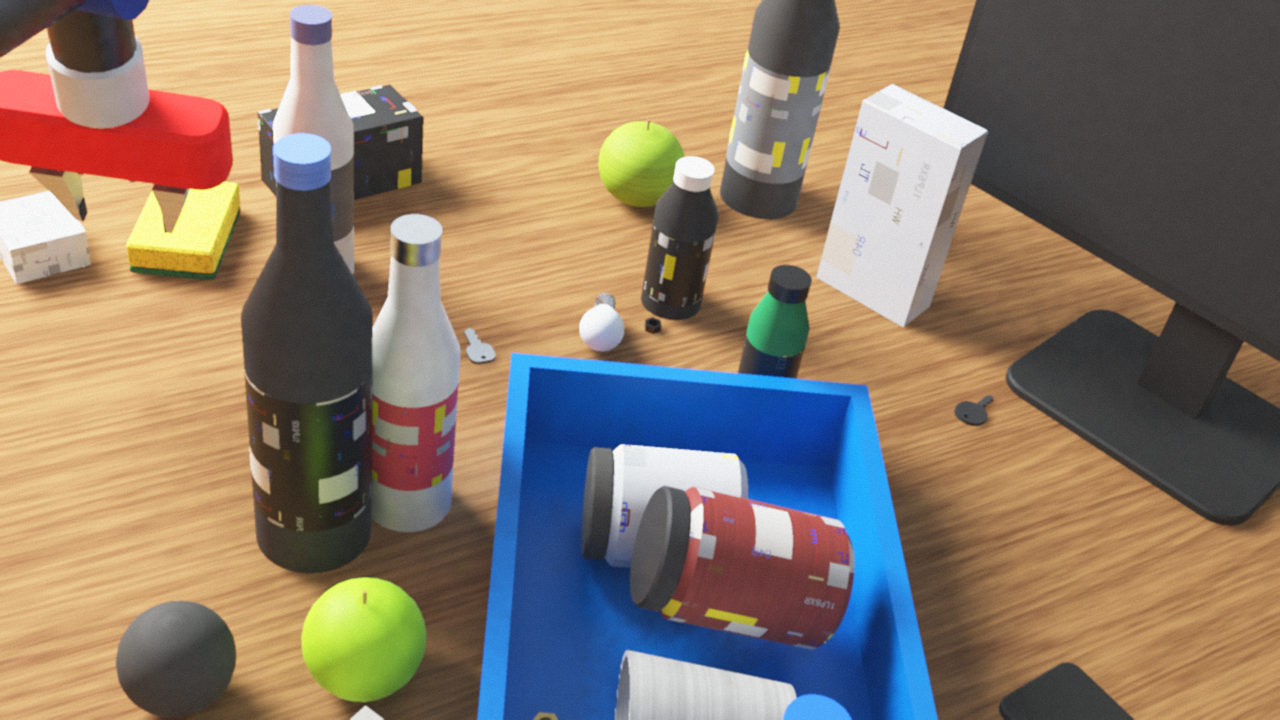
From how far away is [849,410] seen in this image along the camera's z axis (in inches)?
39.40

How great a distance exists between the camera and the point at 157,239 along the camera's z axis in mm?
1111

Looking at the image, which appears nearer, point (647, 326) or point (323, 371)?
point (323, 371)

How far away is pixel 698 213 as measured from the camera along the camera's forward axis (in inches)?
43.37

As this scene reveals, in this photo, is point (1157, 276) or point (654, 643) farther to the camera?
point (1157, 276)

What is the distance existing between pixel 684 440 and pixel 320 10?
16.30 inches

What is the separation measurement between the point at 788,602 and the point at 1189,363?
48.4cm

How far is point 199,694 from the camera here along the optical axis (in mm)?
781

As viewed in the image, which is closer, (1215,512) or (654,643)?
(654,643)

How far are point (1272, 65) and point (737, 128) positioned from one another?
1.512 ft

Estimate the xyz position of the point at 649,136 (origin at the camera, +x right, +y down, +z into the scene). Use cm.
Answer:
(0.9, -20.1, 124.6)

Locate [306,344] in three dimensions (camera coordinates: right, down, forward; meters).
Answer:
(-0.190, -0.009, 0.786)

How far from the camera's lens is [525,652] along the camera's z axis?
2.874 feet

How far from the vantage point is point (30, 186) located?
1.190 m

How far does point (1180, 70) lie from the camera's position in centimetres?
102.0

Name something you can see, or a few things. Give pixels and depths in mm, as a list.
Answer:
- sponge (190, 236): 1119 mm
- box (899, 203): 1143 mm

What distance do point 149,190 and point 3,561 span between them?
429 millimetres

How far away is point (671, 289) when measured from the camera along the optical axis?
1.143 meters
